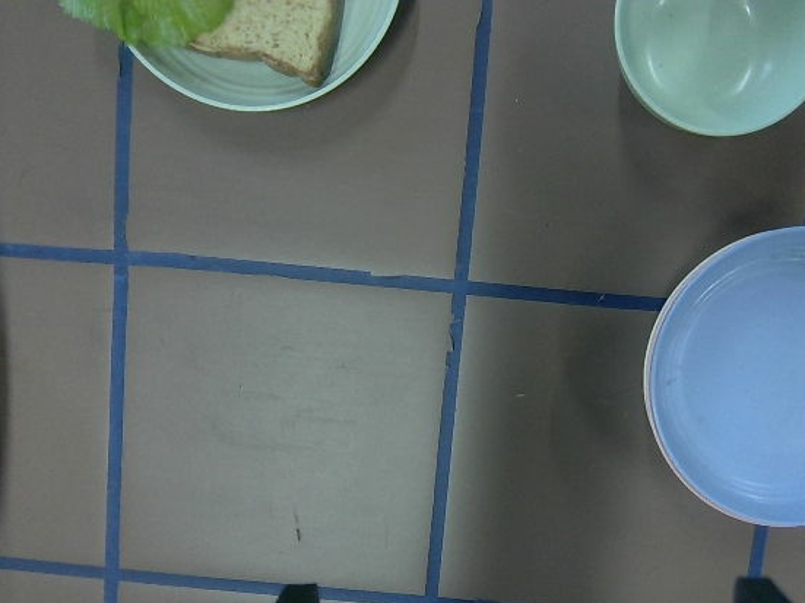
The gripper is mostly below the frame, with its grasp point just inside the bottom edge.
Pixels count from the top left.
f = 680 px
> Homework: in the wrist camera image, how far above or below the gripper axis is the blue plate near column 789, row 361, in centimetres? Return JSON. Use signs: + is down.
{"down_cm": -1.4}
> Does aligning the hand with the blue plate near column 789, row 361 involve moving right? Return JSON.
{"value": true}
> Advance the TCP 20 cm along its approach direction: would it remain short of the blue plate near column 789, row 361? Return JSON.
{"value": true}
